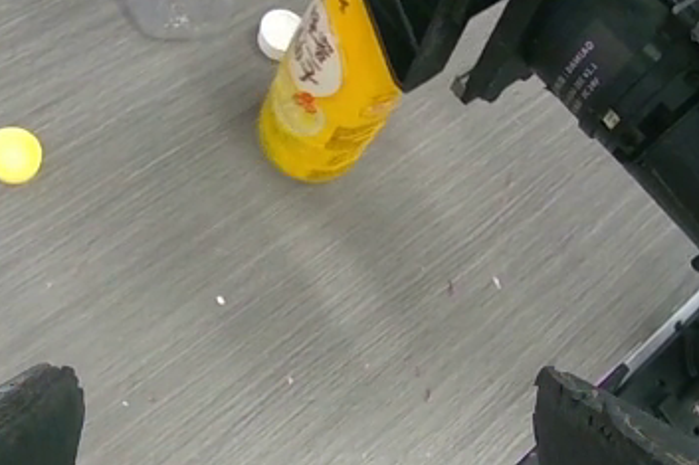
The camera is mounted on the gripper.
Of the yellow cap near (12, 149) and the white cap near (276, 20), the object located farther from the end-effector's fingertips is the white cap.
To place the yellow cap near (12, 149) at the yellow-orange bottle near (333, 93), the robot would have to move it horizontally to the right in the image.
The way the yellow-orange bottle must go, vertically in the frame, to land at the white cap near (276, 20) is up.
